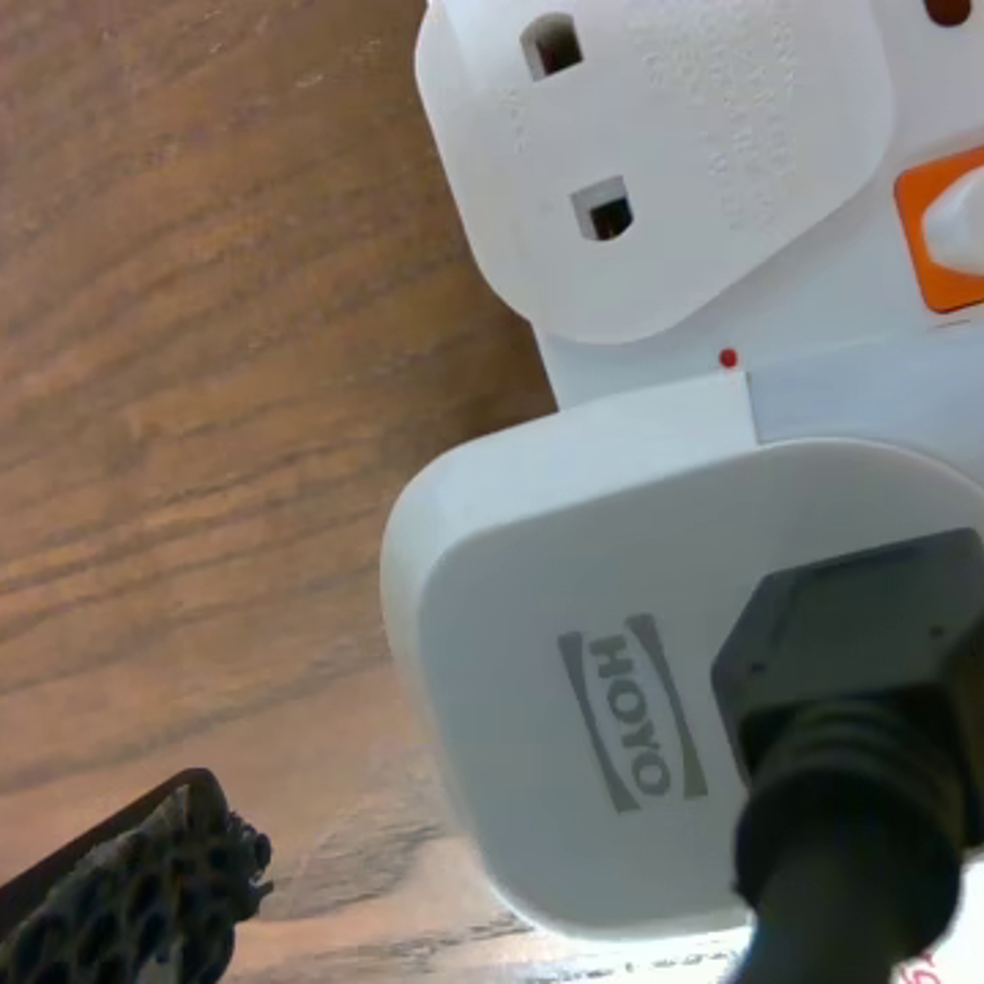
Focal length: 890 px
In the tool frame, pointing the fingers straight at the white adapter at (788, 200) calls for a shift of 1.9 centimetres to the right and 6.0 centimetres up.
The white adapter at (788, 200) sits 6.8 centimetres from the gripper's fingertips.
